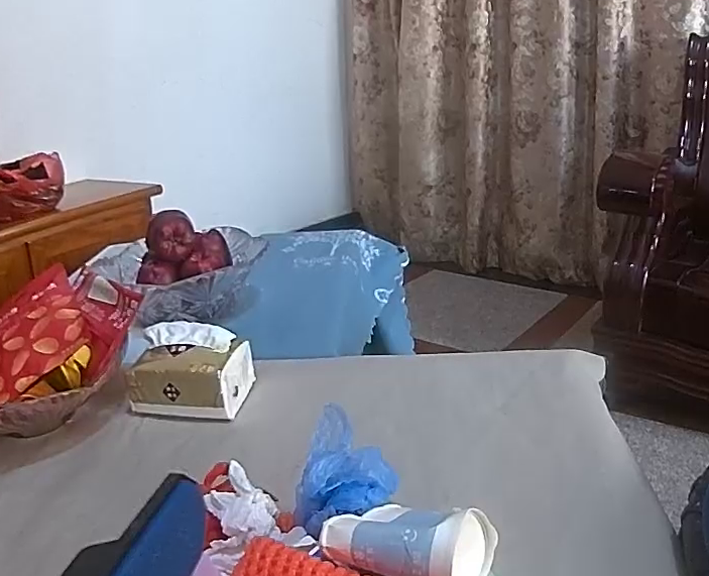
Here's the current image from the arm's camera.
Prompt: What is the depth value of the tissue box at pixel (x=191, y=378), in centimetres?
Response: roughly 59.9 centimetres

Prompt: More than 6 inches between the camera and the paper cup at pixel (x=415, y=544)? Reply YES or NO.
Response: YES

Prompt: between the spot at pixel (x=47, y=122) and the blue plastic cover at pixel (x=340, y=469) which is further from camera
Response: the spot at pixel (x=47, y=122)

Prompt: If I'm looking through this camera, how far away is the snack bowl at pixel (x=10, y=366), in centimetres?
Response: roughly 55.2 centimetres

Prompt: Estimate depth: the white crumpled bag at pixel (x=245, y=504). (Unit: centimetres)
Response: roughly 38.9 centimetres

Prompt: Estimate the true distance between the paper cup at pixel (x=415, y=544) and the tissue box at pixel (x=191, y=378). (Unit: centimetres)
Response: roughly 36.0 centimetres

